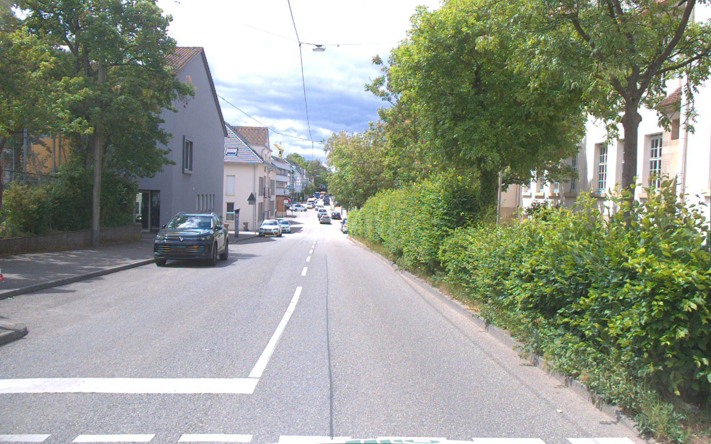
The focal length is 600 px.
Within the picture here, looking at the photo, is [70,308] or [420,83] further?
[420,83]

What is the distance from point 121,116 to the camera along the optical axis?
2542 centimetres

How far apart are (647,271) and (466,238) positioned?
6839 millimetres

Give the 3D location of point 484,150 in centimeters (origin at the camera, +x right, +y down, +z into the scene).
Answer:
(228, -120, 1110)

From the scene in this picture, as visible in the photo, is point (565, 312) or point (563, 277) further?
point (565, 312)

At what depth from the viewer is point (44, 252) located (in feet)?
63.7

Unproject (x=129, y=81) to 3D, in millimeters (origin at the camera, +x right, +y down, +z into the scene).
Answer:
(-9102, -5108, 23474)

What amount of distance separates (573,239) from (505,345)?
2.14 meters

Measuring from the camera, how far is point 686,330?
4.26 meters

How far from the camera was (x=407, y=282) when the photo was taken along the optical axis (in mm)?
15189

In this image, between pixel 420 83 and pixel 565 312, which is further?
pixel 420 83

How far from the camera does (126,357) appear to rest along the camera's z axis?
6342mm

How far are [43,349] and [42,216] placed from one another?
16.0 metres

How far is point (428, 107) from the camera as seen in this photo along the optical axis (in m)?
14.2

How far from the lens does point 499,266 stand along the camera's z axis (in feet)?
28.0

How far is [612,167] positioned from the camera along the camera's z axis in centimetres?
2886

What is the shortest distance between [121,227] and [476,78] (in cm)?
2143

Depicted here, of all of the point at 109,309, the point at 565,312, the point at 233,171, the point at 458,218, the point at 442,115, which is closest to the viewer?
the point at 565,312

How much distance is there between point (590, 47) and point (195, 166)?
40.3 metres

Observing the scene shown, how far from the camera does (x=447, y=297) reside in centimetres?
1188

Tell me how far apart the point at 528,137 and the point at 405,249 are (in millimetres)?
7631

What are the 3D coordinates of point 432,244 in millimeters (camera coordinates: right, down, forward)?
(1662, 575, 13959)

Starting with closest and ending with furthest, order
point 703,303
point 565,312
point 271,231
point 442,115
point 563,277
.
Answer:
1. point 703,303
2. point 563,277
3. point 565,312
4. point 442,115
5. point 271,231
